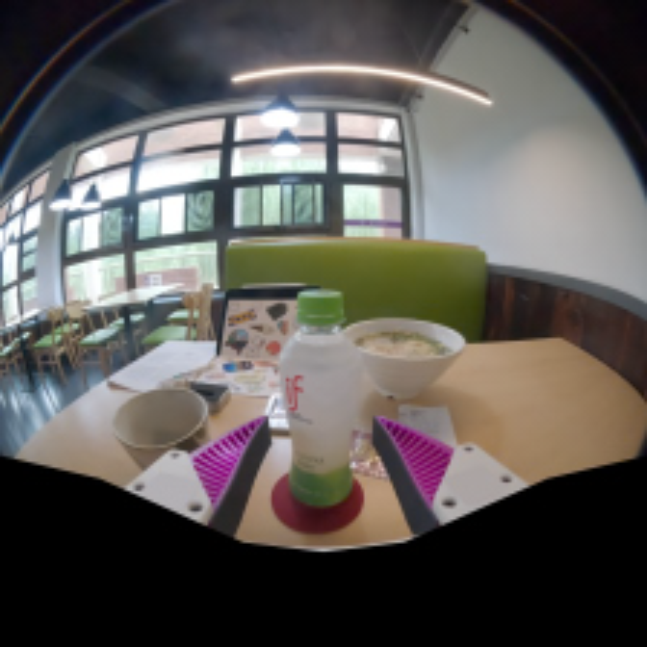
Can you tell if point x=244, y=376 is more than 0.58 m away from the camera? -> no
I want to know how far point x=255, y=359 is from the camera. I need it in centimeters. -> about 54.1 cm
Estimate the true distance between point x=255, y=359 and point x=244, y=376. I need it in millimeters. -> about 86 mm
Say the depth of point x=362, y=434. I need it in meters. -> about 0.301 m
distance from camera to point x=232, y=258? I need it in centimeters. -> about 110.9 cm
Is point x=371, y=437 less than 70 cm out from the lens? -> yes
